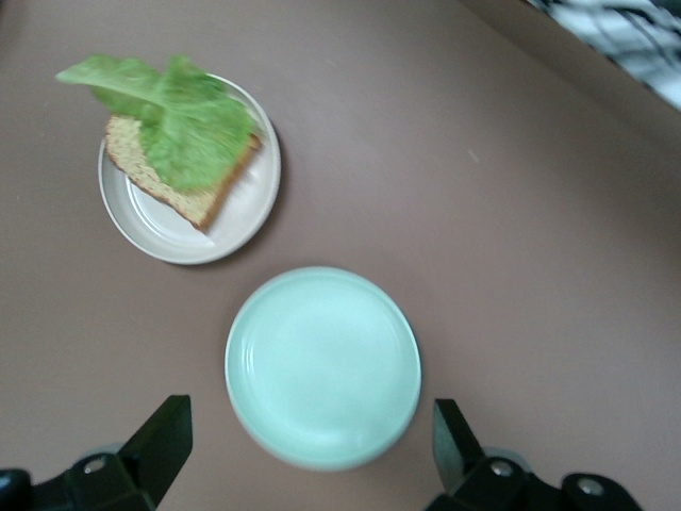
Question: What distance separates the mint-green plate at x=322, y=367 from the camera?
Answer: 43.0 centimetres

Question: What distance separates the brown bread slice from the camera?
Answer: 42.9 centimetres

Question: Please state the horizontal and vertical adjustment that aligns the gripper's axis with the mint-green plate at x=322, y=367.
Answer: left: 0.8 centimetres; down: 8.6 centimetres

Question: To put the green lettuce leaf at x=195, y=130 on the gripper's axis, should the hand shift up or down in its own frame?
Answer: up

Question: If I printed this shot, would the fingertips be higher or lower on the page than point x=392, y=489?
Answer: higher

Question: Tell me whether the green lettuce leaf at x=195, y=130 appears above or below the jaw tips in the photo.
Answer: above

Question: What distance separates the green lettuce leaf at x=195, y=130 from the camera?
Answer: 40.1 centimetres

